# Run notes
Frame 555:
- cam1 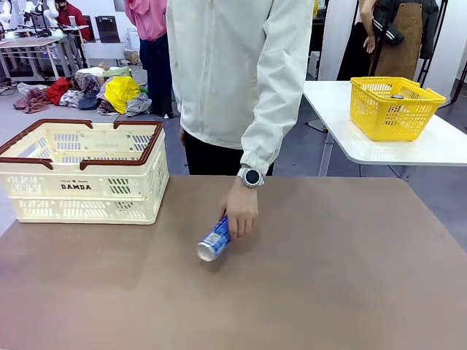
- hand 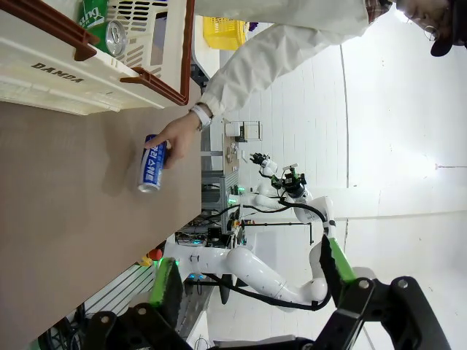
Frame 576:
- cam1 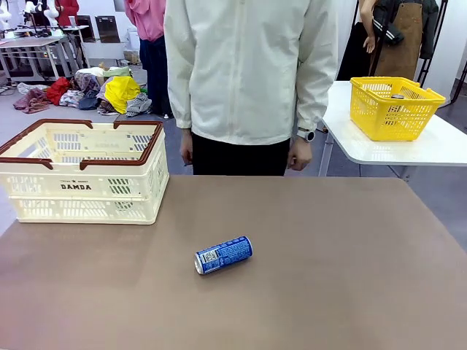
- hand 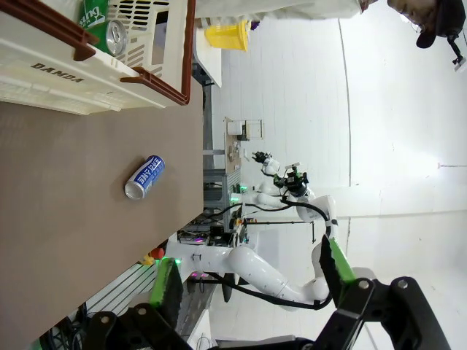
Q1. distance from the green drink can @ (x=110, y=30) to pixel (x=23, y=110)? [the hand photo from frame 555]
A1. 0.16 m

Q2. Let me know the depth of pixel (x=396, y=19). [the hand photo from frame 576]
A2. 3.65 m

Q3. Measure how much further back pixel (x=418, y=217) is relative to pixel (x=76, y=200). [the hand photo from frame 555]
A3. 3.43 m

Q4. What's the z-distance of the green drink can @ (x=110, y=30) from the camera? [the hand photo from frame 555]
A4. 0.28 m

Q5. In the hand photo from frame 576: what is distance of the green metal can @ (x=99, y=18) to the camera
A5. 0.34 m

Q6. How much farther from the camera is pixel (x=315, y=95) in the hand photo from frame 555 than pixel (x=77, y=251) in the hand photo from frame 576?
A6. 3.71 m

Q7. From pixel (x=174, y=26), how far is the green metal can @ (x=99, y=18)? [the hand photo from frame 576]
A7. 0.13 m

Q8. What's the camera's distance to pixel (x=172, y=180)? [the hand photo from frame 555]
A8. 0.88 m

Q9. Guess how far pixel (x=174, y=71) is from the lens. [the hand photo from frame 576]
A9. 0.38 m

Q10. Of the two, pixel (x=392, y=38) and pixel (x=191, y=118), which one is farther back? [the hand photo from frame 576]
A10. pixel (x=392, y=38)

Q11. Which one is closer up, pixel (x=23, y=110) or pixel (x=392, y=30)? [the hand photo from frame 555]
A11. pixel (x=23, y=110)

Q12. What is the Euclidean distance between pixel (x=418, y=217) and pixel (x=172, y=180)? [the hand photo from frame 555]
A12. 4.60 m

